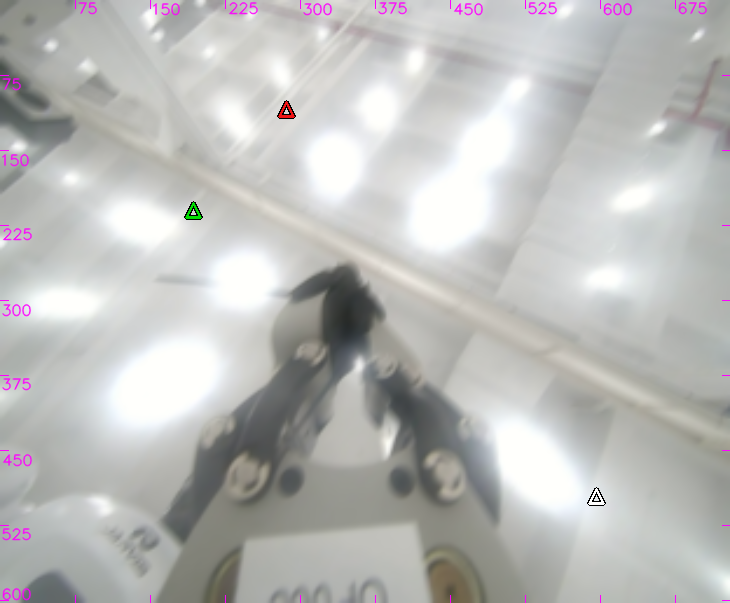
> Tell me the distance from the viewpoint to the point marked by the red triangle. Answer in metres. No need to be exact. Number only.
3.7
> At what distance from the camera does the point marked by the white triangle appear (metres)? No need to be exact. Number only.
2.6
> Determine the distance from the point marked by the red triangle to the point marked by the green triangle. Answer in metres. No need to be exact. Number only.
2.1
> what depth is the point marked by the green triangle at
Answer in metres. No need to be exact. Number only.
4.0
